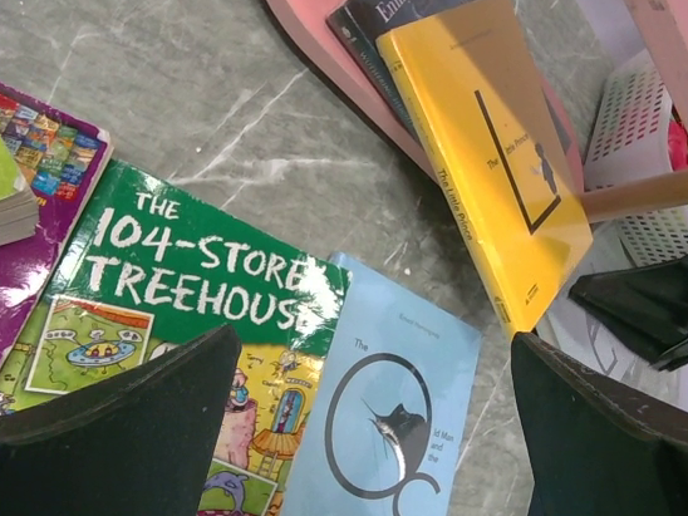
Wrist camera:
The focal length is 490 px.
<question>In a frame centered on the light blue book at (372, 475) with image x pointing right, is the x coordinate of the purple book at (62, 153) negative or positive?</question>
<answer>negative</answer>
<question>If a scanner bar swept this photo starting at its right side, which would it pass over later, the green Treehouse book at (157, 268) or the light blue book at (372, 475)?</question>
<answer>the green Treehouse book</answer>
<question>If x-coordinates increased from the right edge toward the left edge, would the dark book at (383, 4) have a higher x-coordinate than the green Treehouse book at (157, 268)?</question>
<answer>no</answer>
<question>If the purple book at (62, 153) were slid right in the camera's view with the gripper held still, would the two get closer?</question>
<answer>yes</answer>
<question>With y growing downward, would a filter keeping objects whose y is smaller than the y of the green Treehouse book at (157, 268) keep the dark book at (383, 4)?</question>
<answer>yes</answer>
